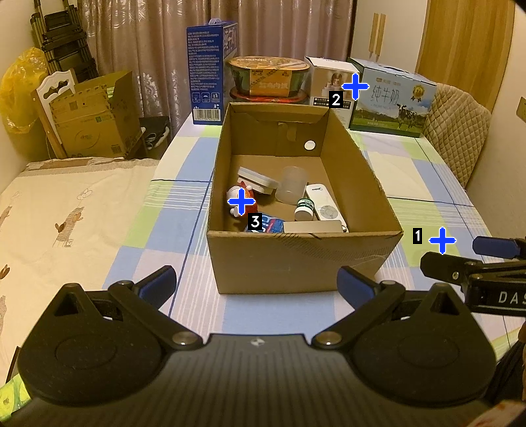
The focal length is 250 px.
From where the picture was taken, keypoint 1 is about 39cm away.
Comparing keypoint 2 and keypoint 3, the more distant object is keypoint 2.
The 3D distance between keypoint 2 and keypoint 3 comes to 48cm.
